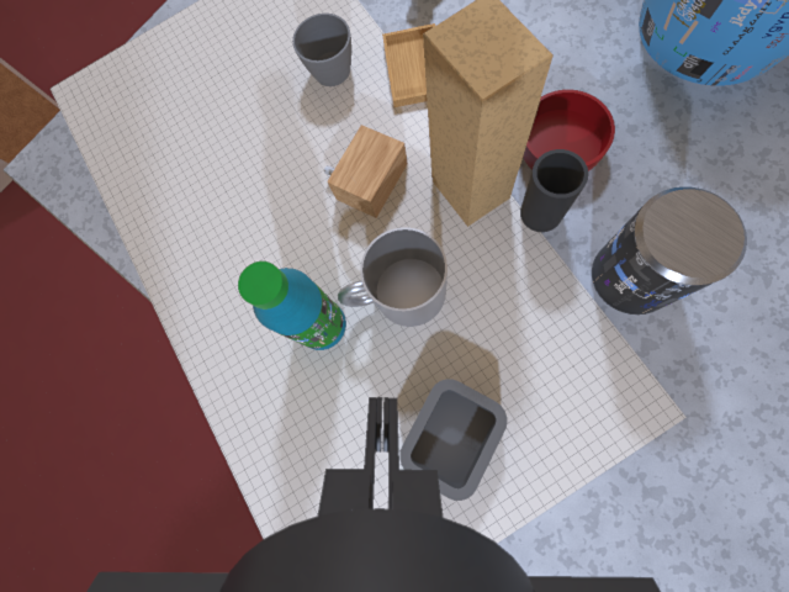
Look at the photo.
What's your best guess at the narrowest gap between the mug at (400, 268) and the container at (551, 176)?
9.3 cm
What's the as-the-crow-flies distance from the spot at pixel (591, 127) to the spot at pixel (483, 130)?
21.9 cm
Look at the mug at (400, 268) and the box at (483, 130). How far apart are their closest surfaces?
5.1 cm
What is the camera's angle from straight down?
15 degrees
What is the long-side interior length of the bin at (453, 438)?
6.7 cm
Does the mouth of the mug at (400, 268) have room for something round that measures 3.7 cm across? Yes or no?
Yes
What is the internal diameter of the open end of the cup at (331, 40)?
5.7 cm
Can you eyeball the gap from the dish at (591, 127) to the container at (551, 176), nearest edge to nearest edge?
1.3 cm
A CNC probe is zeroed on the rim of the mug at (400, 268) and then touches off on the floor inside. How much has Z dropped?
7.2 cm
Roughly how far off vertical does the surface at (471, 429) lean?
90 degrees
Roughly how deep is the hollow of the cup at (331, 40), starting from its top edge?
4.2 cm
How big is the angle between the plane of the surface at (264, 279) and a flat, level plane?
0 degrees
